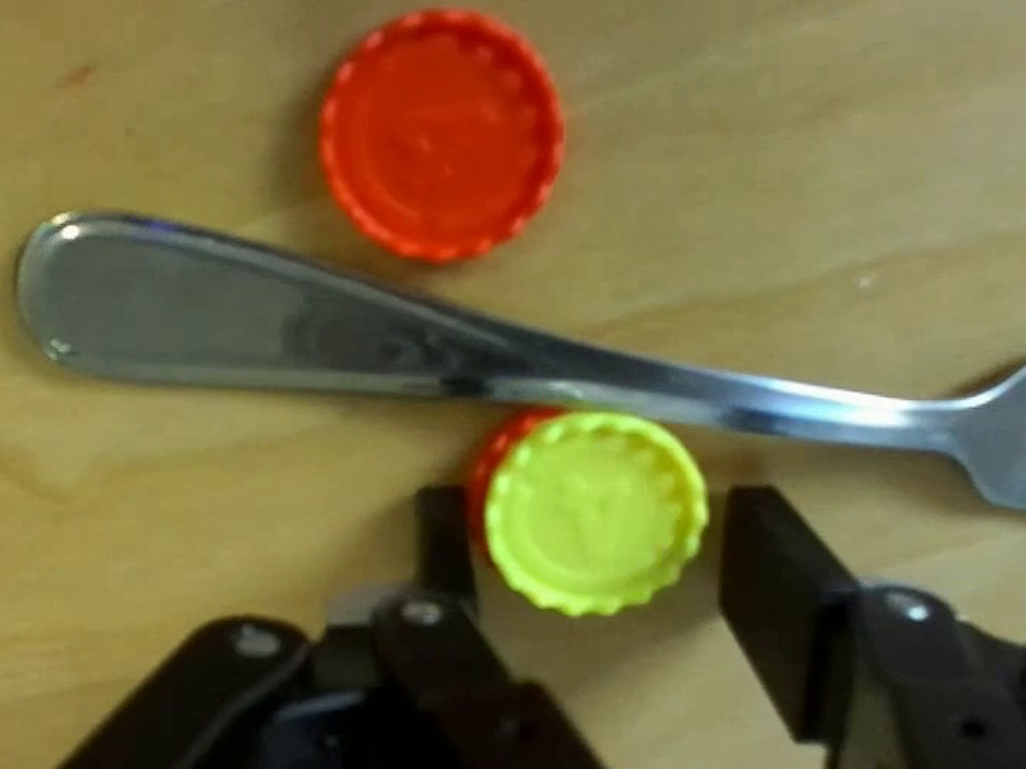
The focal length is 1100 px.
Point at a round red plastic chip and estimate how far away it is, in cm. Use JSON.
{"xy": [492, 454], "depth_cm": 16.1}
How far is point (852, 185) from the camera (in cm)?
15.0
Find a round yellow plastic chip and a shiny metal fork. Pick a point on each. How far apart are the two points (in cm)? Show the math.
Round yellow plastic chip: pixel (598, 514), depth ~ 16.2 cm
Shiny metal fork: pixel (683, 390), depth ~ 15.4 cm
Offset across the image ~ 2.1 cm
Depth offset = 16.2 - 15.4 = 0.8 cm
Straight-line distance = sqrt(offset across the image**2 + depth offset**2) = sqrt(2.1**2 + 0.8**2) = 2.2 cm
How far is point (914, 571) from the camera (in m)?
0.17
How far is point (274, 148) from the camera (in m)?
0.15
